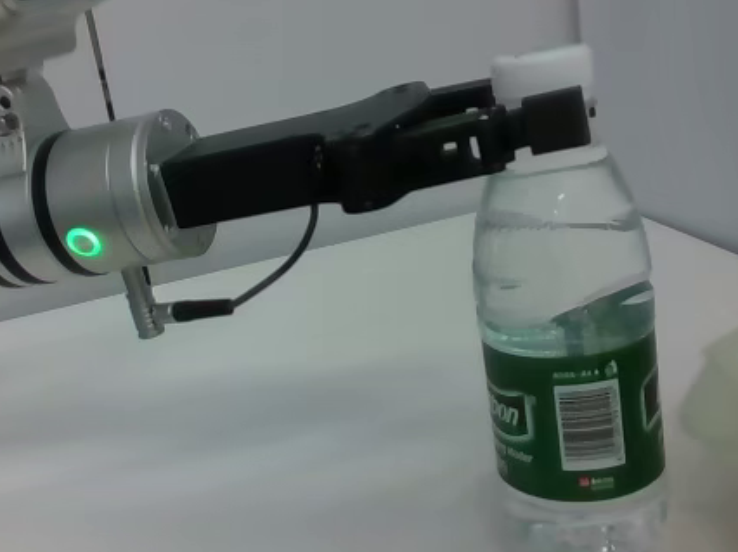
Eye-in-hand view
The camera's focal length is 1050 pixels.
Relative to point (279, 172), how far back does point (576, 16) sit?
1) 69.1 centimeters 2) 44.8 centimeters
2) 44.8 centimeters
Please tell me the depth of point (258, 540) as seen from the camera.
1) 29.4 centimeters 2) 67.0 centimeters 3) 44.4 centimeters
3) 44.4 centimeters
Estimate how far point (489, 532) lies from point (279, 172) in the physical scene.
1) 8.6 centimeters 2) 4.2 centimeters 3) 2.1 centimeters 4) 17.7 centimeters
4) 17.7 centimeters
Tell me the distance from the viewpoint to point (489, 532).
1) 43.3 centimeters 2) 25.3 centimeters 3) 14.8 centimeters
1) 43.3 centimeters
